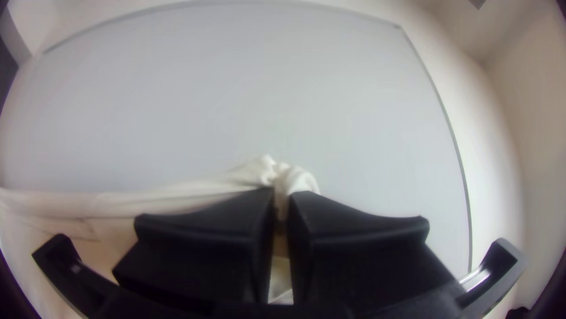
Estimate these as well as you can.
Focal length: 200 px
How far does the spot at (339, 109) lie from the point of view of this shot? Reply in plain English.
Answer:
Roughly 0.415 m.
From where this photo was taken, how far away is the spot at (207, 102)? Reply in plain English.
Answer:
The camera is 0.366 m from the spot at (207, 102).
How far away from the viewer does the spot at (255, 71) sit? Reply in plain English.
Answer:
0.410 m or so.
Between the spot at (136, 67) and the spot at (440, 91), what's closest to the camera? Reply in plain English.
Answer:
Closer: the spot at (136, 67)
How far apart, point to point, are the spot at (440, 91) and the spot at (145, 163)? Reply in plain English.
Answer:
About 0.849 m apart.
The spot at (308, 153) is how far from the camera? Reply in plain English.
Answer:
Approximately 0.368 m.
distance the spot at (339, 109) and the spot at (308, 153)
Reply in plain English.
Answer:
I'd say 0.124 m.
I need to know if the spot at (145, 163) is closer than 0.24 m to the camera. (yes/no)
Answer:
No.
